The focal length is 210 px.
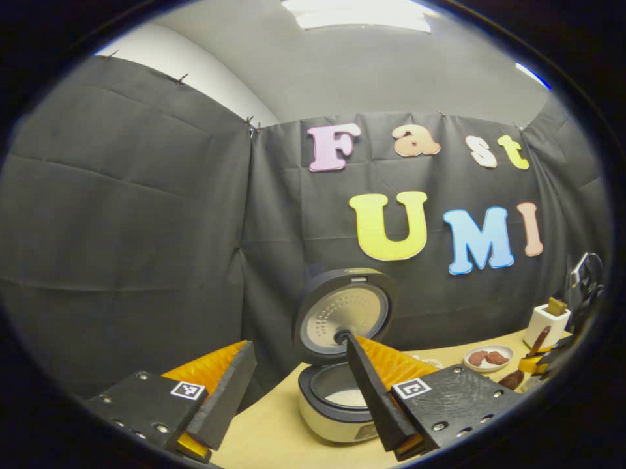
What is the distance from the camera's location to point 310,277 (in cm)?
90.7

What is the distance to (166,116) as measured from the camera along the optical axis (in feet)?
1.926

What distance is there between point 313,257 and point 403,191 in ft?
1.789

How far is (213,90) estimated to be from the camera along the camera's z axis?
171.5 centimetres

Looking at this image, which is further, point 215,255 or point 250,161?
point 250,161

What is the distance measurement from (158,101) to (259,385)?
1.750 meters

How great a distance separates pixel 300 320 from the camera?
1.175 feet

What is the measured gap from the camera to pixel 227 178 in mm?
962

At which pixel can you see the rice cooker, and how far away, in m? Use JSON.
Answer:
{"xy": [342, 390], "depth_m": 0.322}

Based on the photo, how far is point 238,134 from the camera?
107.4 cm

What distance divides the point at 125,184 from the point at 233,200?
575 mm

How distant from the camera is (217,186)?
0.891m

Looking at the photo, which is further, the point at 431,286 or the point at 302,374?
the point at 431,286

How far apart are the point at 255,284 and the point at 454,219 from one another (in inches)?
39.60

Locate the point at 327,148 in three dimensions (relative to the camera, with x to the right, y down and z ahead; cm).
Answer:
(8.2, -53.4, 104.5)

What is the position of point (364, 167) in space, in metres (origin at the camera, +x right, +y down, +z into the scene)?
(0.261, -0.379, 0.962)

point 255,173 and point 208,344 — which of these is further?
point 255,173

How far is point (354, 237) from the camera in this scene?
89.6 centimetres
